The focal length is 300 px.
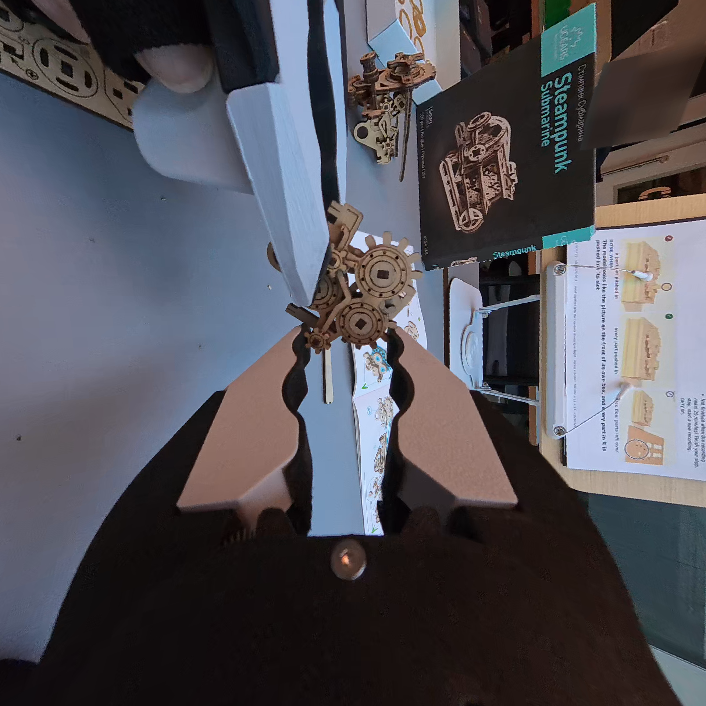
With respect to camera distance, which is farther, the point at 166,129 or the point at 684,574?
the point at 684,574

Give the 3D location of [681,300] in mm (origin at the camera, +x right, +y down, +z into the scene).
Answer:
(362, -58, 326)

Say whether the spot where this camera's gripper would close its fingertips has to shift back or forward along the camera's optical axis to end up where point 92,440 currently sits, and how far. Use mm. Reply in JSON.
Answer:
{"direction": "back", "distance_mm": 24}

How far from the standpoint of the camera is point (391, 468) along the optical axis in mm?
78

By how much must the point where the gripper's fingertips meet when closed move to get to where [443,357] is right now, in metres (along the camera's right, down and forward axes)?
(0.134, 0.019, 0.280)

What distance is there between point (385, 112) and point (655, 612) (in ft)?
16.775

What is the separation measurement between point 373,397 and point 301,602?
0.247 meters

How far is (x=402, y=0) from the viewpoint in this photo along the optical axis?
33.6 centimetres

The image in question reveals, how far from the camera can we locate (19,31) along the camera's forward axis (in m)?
0.111

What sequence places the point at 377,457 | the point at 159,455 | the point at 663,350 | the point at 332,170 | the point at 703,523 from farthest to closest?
1. the point at 703,523
2. the point at 663,350
3. the point at 377,457
4. the point at 332,170
5. the point at 159,455

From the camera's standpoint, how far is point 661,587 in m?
3.045

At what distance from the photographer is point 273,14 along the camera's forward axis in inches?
2.58

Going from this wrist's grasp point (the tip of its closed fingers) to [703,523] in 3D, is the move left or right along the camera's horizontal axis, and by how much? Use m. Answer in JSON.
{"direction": "right", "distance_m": 3.386}

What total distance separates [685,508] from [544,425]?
423.5 centimetres

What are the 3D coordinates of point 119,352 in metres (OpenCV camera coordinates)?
(-0.108, 0.000, 0.137)

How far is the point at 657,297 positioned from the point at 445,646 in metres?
0.452

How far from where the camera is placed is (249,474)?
0.068 m

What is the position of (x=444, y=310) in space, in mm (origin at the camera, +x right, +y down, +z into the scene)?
(136, -64, 444)

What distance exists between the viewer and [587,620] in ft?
0.152

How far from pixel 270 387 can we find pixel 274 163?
64mm

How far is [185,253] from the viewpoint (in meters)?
0.159

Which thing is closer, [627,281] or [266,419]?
[266,419]

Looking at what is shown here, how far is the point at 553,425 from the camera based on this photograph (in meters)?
0.350

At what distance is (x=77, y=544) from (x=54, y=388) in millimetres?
67

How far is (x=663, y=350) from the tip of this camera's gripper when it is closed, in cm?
39.2

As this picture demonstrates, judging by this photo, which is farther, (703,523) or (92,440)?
(703,523)

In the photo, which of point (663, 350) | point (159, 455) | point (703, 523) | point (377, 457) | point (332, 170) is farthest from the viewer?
point (703, 523)
